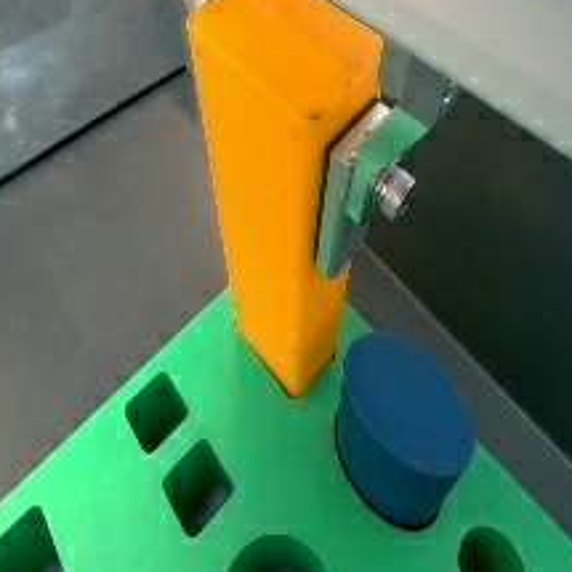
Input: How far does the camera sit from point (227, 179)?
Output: about 5.8 inches
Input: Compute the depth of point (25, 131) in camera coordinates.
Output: about 15.0 inches
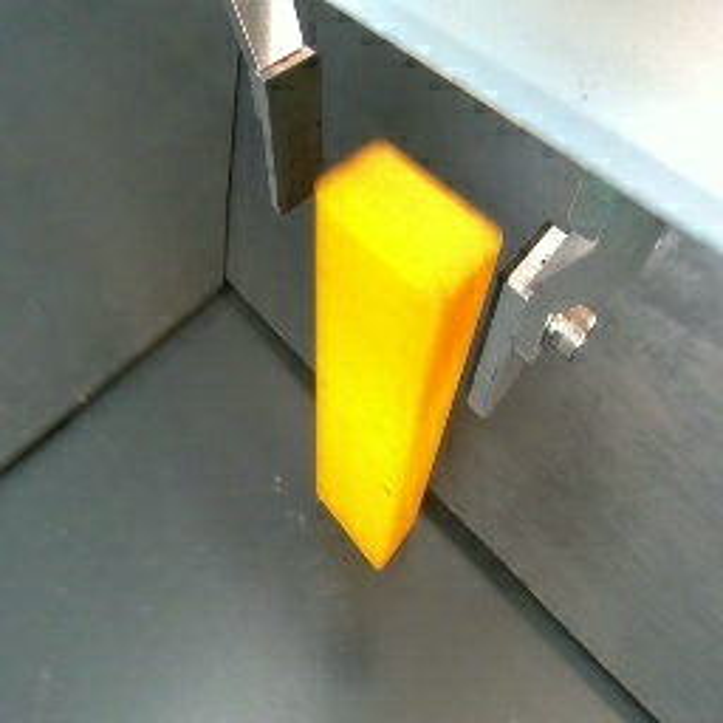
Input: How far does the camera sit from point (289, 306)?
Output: about 11.2 inches
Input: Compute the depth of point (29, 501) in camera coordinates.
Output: about 9.3 inches
